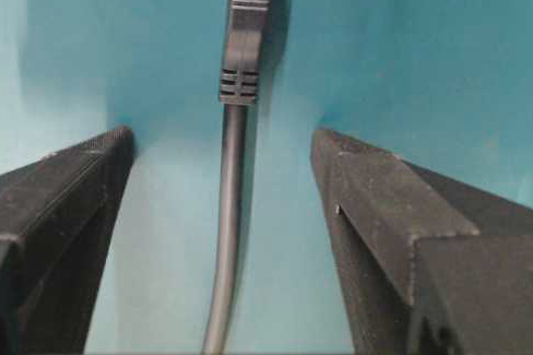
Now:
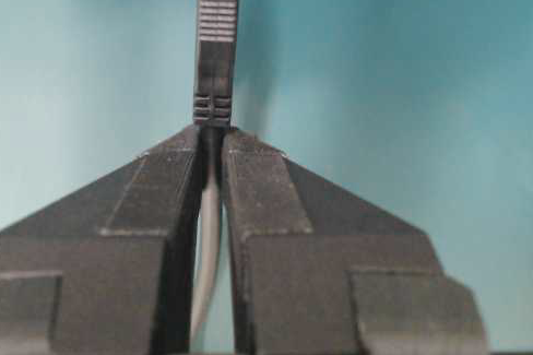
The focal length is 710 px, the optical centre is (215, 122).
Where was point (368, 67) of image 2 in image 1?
[420, 122]
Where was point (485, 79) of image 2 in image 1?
out of view
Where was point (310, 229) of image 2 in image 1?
on the gripper
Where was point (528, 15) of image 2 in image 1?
out of view
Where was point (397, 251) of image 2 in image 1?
on the gripper
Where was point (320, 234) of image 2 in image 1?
on the gripper
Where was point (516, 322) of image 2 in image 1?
out of view
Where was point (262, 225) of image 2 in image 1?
on the gripper
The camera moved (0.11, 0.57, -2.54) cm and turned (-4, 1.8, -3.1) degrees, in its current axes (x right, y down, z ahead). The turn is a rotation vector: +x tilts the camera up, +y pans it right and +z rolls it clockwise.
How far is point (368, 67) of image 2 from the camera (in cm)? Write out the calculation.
Same point in image 1: (420, 122)
Lens distortion: small
Without the rotation = (420, 122) rotated by (4, -1.8, 3.1) degrees = (397, 83)
Shift in x = 397 - 368 = 29 px
Pixels from centre = 397 - 215 = 182 px
Depth = (focal length × move right - pixels from centre × move ahead) / shift = (710 × 0.11 - 182 × (-2.54)) / 29 = (78.1 - (-462.28)) / 29 = 540.38 / 29 = 18.6 cm
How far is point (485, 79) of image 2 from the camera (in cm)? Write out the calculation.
Same point in image 1: out of view, so can't triangulate
Estimated depth ≈ 18.6 cm
